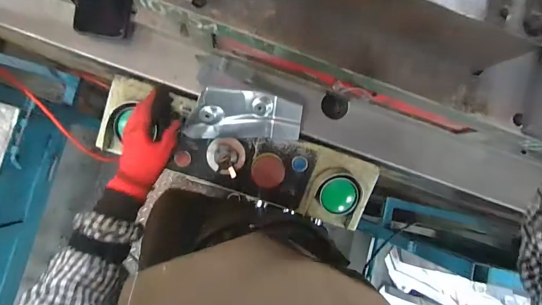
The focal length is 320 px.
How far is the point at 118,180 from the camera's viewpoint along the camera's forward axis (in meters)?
0.433

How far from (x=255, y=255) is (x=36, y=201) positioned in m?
0.874

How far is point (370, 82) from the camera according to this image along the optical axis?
0.454 metres

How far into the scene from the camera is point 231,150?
56.7 centimetres

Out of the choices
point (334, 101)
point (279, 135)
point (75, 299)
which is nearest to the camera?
point (75, 299)

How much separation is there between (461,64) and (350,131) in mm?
208

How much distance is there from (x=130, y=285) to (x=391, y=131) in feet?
1.653

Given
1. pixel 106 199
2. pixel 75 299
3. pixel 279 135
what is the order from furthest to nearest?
1. pixel 279 135
2. pixel 106 199
3. pixel 75 299

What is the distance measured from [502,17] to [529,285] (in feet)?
0.933

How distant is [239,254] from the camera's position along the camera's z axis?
0.947 feet

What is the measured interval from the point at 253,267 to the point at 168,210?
593 mm

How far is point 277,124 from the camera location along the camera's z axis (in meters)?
0.572

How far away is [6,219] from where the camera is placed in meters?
0.790

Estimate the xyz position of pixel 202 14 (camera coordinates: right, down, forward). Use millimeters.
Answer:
(-92, -185, 434)

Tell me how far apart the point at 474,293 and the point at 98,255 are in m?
1.048

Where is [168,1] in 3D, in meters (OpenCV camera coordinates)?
(-0.133, -0.196, 0.420)

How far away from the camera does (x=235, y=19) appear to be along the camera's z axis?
0.436m

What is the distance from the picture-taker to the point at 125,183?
1.429 ft

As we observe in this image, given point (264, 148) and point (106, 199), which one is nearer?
point (106, 199)

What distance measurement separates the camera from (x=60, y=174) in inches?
54.33

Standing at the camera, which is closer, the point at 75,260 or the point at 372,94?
the point at 75,260

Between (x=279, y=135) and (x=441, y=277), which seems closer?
(x=279, y=135)

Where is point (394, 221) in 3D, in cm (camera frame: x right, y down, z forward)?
(39.2, 21.9, 103.0)
